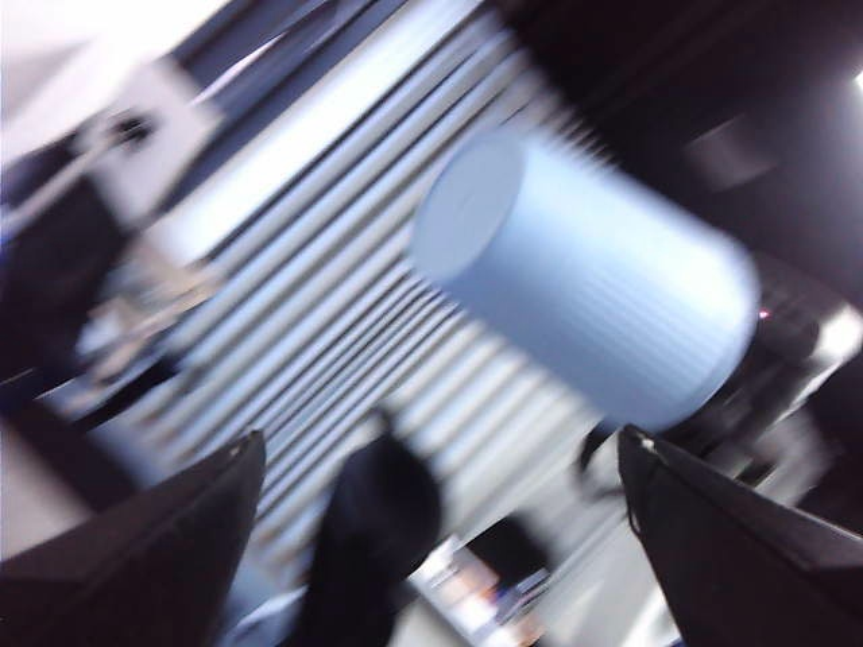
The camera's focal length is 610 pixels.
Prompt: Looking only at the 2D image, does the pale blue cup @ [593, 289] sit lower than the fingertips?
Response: no

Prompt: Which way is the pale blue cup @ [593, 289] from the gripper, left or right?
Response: right

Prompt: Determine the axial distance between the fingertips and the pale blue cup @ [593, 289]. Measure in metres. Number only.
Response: 0.072

